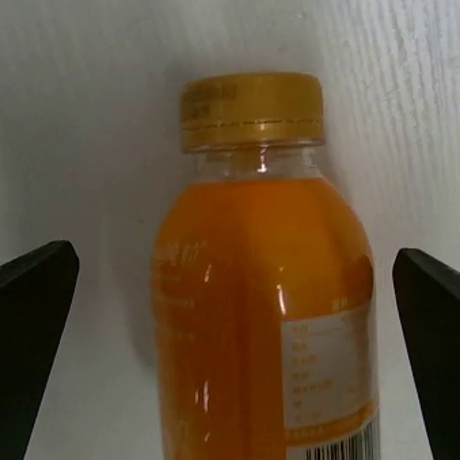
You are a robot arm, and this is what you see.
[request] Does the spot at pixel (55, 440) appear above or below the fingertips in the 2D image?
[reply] below
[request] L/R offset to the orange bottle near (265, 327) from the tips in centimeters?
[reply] right 1 cm
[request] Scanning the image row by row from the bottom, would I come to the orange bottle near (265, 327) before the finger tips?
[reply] yes
